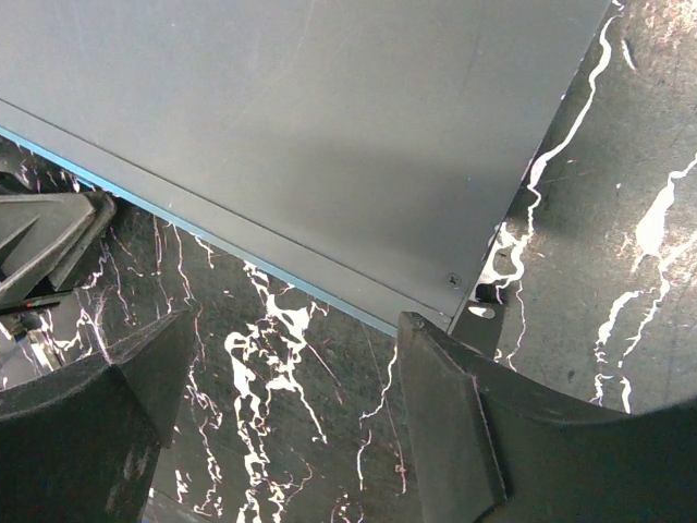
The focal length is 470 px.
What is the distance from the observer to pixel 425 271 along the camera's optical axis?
0.174 meters

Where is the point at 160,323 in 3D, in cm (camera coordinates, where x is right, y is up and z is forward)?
(-5.2, -1.7, 12.6)

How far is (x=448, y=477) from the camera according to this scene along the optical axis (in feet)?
0.316

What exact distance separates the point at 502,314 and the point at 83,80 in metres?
0.216

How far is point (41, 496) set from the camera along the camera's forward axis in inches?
2.53

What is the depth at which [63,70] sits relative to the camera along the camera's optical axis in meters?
0.207

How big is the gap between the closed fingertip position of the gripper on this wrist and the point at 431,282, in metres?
0.056

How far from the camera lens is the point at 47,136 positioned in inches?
9.00

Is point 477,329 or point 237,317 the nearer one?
point 477,329

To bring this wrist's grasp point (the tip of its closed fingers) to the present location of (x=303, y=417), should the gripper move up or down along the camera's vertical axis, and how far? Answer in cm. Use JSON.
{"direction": "down", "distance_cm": 8.0}

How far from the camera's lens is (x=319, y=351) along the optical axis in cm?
26.9

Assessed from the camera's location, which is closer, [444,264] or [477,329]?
[444,264]

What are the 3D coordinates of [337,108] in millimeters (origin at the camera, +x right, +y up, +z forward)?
(-4, 53, 163)

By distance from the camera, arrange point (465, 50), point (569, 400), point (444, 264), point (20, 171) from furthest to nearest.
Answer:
1. point (20, 171)
2. point (444, 264)
3. point (465, 50)
4. point (569, 400)

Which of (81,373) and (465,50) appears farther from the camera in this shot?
(465,50)

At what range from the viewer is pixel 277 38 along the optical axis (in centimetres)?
16.1

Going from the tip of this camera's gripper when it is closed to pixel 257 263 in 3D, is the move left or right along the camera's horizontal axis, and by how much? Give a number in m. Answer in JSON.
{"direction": "left", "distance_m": 0.022}

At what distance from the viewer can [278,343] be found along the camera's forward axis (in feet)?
0.921

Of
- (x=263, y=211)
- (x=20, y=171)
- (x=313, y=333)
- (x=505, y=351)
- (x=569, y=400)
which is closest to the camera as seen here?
(x=569, y=400)

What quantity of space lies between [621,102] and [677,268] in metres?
0.065

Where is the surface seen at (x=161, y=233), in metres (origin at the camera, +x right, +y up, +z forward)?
(-0.116, 0.017, 0.285)

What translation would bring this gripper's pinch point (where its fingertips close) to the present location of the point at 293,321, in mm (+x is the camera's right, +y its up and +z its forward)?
(-13, -15, 121)

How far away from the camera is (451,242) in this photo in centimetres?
16.5

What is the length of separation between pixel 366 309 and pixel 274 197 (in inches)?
2.28

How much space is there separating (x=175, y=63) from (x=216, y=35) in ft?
0.077

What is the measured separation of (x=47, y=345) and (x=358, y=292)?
1.156ft

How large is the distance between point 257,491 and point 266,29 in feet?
1.052
